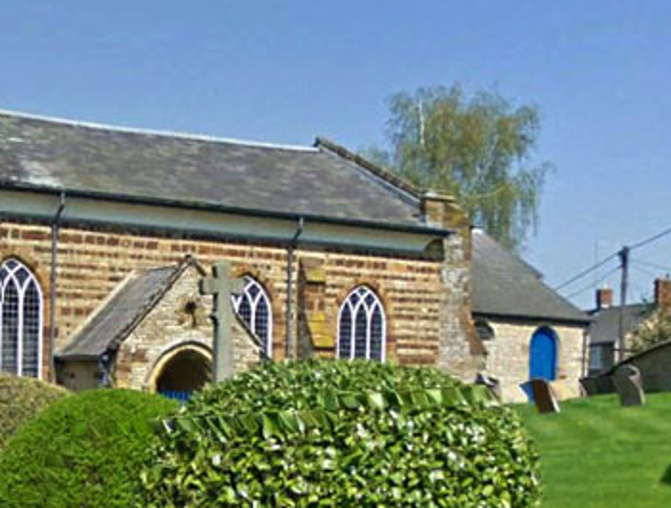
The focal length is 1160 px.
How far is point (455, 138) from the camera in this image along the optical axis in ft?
167

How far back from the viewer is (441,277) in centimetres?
2962

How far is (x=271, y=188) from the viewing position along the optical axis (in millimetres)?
29012

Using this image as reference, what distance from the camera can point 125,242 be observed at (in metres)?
25.0

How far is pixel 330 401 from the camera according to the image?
859 centimetres

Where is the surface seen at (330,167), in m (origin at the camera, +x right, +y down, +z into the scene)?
(-0.15, -2.39, 32.44)

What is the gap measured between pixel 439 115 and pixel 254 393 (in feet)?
141

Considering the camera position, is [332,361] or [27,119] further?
[27,119]

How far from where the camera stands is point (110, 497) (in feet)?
30.5

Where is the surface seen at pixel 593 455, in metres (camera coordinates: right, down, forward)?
(3.12, 2.45, 14.49)

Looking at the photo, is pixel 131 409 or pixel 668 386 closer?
pixel 131 409

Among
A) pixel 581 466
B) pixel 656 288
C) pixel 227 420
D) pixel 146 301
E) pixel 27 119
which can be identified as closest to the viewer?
pixel 227 420

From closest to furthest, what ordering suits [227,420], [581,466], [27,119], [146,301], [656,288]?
[227,420]
[581,466]
[146,301]
[27,119]
[656,288]

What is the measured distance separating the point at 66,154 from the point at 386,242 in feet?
26.4

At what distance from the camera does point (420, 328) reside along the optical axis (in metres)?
29.3

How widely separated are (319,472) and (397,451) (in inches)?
23.3

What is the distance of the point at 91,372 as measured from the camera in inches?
894

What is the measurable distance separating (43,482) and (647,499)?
6106 millimetres

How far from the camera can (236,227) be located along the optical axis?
26528 millimetres

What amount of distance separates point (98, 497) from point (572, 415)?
12283 mm

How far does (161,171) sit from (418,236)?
6550mm

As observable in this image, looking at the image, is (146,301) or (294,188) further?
(294,188)

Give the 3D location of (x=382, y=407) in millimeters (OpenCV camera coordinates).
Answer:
(338, 1126, 8578)
